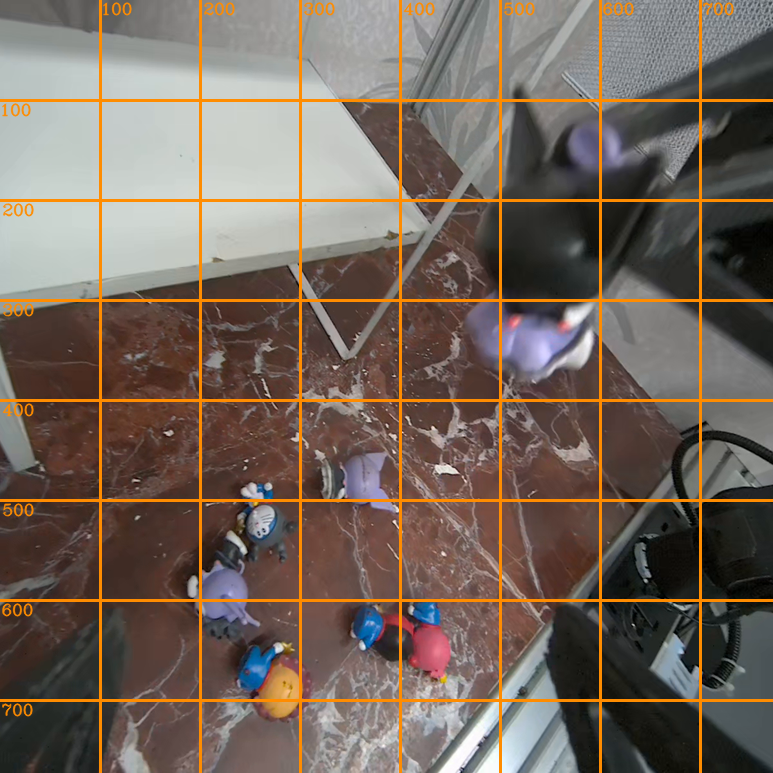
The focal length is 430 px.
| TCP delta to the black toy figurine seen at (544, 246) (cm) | right by 5, up by 7 and forward by 4 |
